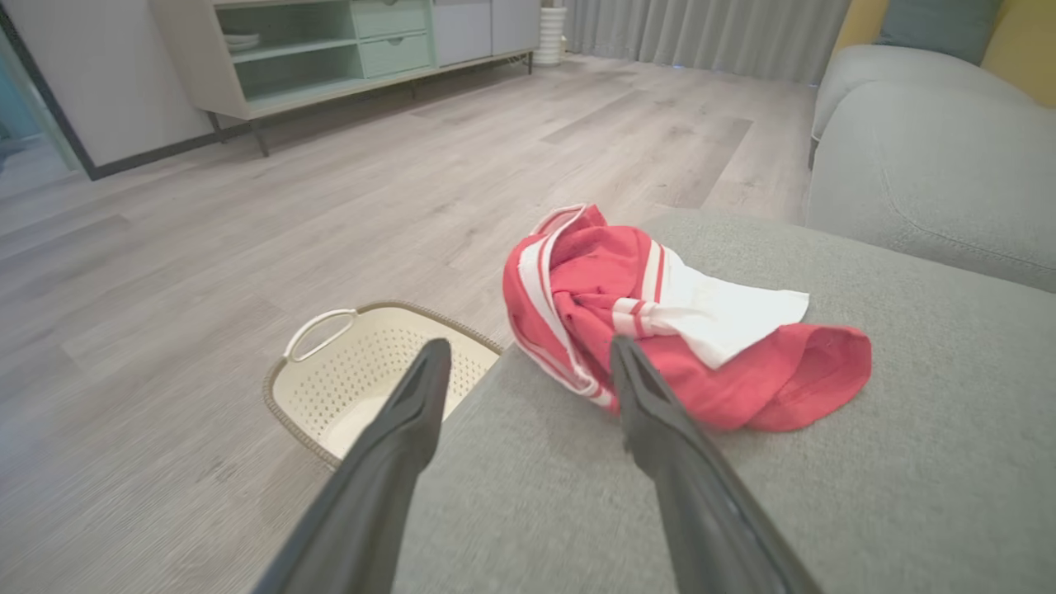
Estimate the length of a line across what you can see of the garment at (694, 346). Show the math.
True size ≈ 19.8 cm
Endpoints: (504, 267), (840, 407)
Size in the image = sqrt((840 - 504)^2 + (407 - 267)^2) = 364 px
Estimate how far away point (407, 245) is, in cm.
102.9
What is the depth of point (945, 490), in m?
0.170
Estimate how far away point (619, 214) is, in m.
1.162
